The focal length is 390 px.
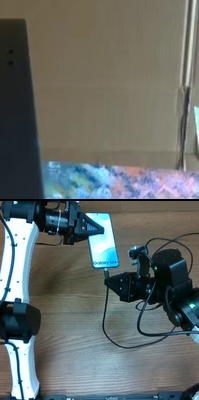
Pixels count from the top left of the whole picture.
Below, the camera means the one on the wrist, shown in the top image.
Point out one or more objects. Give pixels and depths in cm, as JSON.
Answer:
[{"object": "cardboard wall", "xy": [110, 25], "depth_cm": 90.2}]

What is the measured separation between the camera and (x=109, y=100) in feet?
3.183

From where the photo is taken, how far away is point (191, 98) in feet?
3.116

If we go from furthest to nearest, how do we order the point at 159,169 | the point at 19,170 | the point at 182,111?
the point at 159,169 > the point at 182,111 > the point at 19,170

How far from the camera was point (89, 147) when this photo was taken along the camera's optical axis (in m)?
1.027

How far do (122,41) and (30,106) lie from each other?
0.826 meters

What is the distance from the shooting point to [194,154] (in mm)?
1006

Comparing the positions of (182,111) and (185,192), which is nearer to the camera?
(182,111)

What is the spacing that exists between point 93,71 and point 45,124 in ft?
0.631

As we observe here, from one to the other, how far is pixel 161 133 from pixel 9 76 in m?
0.903

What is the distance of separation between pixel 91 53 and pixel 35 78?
0.151 m

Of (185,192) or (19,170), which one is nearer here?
(19,170)

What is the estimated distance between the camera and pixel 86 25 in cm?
90.6

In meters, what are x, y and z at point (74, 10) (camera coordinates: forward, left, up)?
(0.896, 0.060, 0.199)

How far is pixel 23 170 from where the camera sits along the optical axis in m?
0.082

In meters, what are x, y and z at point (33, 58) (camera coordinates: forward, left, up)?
(0.948, 0.162, 0.099)

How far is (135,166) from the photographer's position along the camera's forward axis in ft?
3.400

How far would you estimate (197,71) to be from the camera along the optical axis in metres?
0.924
